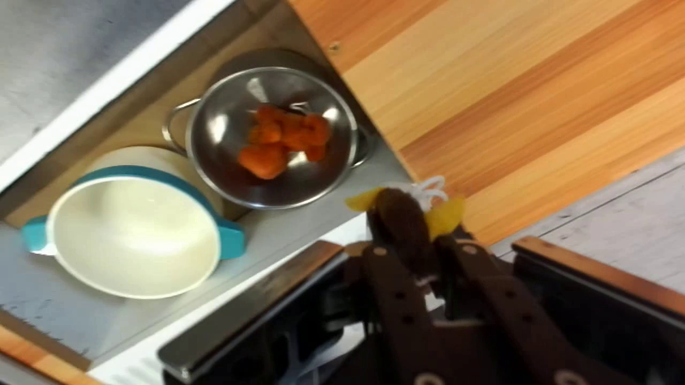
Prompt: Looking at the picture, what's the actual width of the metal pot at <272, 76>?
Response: Just about 4.8 inches.

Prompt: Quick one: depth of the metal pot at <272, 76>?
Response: I'd estimate 10.9 inches.

